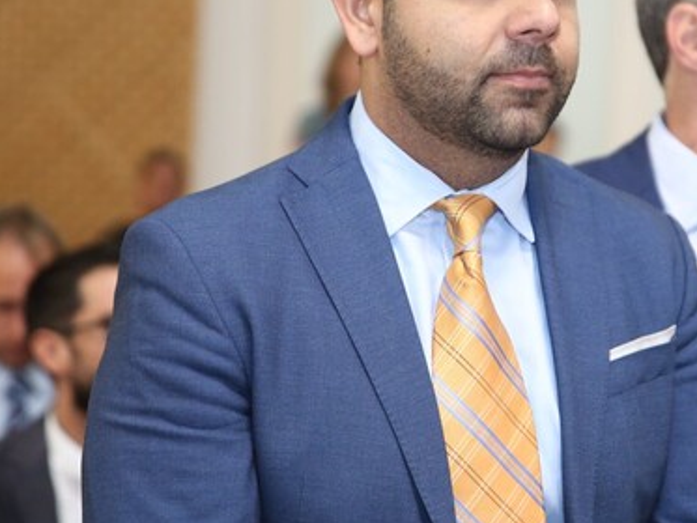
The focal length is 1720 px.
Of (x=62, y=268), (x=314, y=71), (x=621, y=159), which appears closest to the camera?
(x=621, y=159)

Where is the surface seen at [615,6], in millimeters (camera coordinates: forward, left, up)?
(5138, -806, 771)

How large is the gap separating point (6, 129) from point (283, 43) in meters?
3.20

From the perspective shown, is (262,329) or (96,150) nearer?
(262,329)

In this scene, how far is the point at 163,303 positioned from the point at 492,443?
1.10 ft

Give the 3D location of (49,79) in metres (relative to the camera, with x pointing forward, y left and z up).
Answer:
(9.41, 1.61, 0.99)

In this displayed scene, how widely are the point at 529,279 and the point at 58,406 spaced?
4.70ft

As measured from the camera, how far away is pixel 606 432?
166cm

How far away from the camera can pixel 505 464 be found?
1.63 m

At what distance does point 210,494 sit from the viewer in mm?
1551

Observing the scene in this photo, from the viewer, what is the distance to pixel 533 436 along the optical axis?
64.8 inches

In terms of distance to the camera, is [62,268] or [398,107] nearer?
[398,107]

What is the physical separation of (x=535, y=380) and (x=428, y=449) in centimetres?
17

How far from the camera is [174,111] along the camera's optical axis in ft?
31.6

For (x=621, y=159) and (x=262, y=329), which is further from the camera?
(x=621, y=159)

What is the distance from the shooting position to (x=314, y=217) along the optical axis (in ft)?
5.42

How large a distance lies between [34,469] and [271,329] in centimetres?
128

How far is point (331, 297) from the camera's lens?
1618mm

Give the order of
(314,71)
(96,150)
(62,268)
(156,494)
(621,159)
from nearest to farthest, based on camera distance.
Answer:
(156,494)
(621,159)
(62,268)
(314,71)
(96,150)

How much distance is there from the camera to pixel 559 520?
5.47ft

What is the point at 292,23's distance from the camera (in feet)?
21.3

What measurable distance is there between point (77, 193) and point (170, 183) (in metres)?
2.75

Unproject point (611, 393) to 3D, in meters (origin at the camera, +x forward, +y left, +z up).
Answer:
(1.68, -0.26, -0.13)
